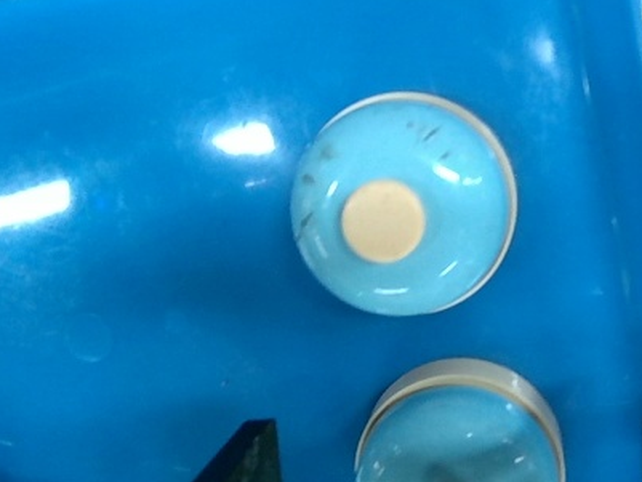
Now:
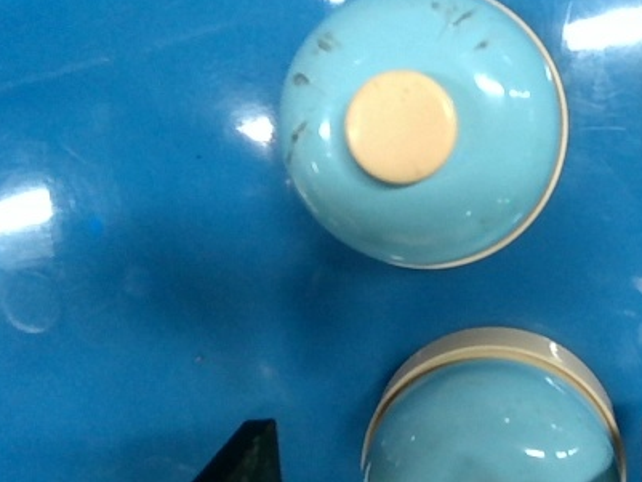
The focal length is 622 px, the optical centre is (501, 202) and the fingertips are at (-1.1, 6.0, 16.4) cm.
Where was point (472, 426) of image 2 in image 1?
[441, 439]
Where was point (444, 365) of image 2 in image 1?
[420, 391]
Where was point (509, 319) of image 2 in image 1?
[475, 350]
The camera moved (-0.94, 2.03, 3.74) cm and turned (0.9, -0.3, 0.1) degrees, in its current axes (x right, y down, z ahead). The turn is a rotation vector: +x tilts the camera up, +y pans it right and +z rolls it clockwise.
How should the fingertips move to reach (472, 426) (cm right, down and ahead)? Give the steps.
Match in image 1: (441, 439)
Lens distortion: small
With the camera's turn undone = (441, 439) rotated by (-0.9, 0.3, -0.1) degrees = (444, 450)
Disparity in x = 444 - 472 = -28 px
Pixels from centre = 444 - 501 = -57 px
Depth = (focal length × move right - pixels from centre × move ahead) / disparity = (622 × (-0.94) - (-57) × 3.74) / (-28) = (-584.68 - (-213.18)) / (-28) = -371.5 / (-28) = 13.3 cm
Right of the camera = (x - centre x) × depth / focal length = (472 - 501) × 13.3 / 622 = -0.6 cm
Down from the camera = (y - centre y) × depth / focal length = (426 - 202) × 13.3 / 622 = 4.8 cm
Offset = (right, down, depth) - fingertips = (-0.6, 4.8, 13.3) - (-1.1, 6.0, 16.4) = (0.5, -1.2, -3.1) cm
Would closing now pinch that exact spot? maybe
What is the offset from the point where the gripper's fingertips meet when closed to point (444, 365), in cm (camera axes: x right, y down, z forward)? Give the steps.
Match in image 1: (420, 391)
Lens distortion: small
With the camera's turn undone = (420, 391) rotated by (-0.9, 0.3, -0.1) degrees = (423, 402)
Disparity in y = 402 - 365 = 37 px
Pixels from centre = 402 - 202 = 200 px
Depth = (focal length × move down - pixels from centre × move ahead) / disparity = (622 × 2.03 - 200 × 3.74) / 37 = (1262.66 - 748) / 37 = 514.66 / 37 = 13.9 cm
Right of the camera = (x - centre x) × depth / focal length = (444 - 501) × 13.9 / 622 = -1.3 cm
Down from the camera = (y - centre y) × depth / focal length = (365 - 202) × 13.9 / 622 = 3.6 cm
Offset = (right, down, depth) - fingertips = (-1.3, 3.6, 13.9) - (-1.1, 6.0, 16.4) = (-0.2, -2.4, -2.5) cm
Would closing now pinch that exact spot? no
